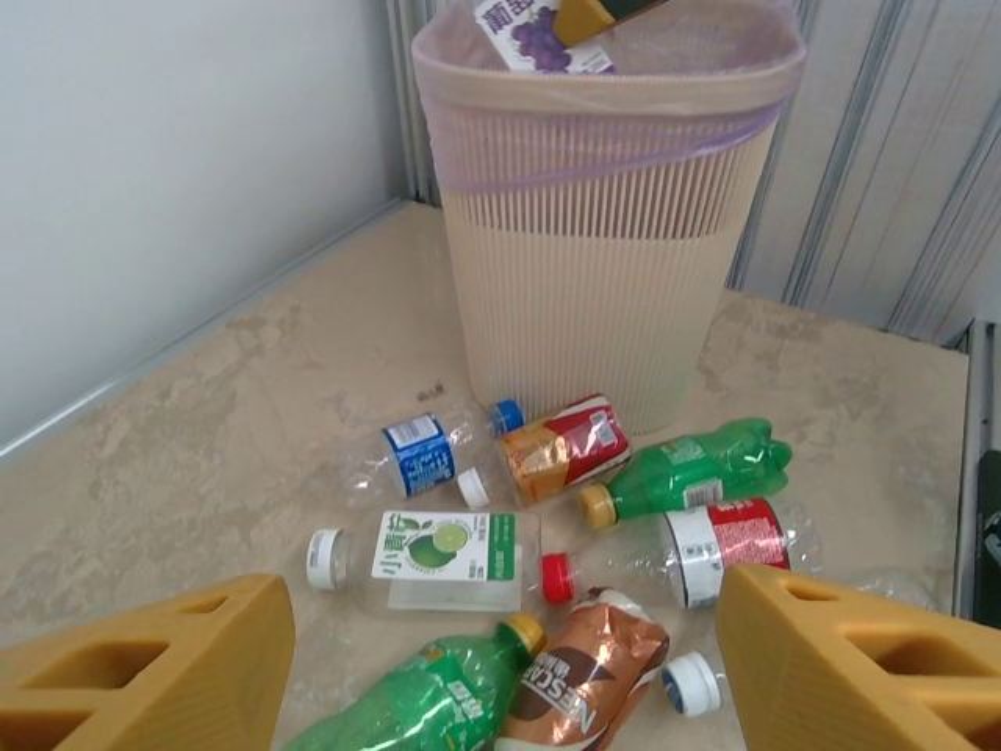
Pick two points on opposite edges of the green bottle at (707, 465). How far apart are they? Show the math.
Real size ≈ 15.8 cm
Opposite edges: (581, 491), (790, 449)
Size in the image = √((790 − 581)² + (491 − 449)²) = 213 px
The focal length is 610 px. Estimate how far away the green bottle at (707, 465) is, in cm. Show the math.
Depth = focal length × real size / size in the image = 610 × 15.8 / 213 = 45.2 cm
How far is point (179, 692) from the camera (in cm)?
6.4
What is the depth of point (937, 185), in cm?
59.7
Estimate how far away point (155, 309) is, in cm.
70.8
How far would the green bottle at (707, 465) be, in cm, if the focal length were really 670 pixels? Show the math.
Depth = focal length × real size / size in the image = 670 × 15.8 / 213 = 49.7 cm
